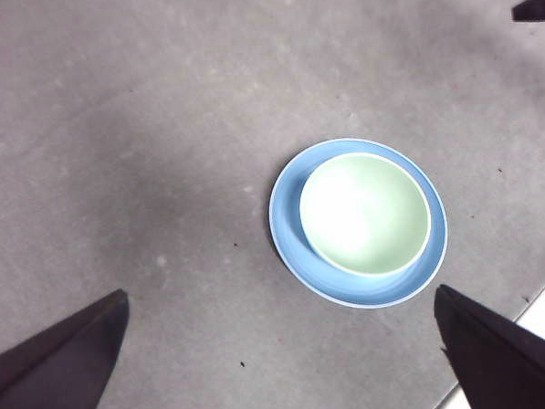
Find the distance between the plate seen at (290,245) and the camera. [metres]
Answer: 0.456 m.
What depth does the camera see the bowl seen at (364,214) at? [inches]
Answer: 19.0 in.
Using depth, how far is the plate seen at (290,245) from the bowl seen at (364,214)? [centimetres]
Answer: 9.8 cm.
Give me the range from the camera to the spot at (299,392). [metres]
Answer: 0.407 m.
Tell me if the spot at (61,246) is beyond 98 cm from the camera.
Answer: No.
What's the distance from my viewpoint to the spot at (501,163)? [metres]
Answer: 0.523 m.
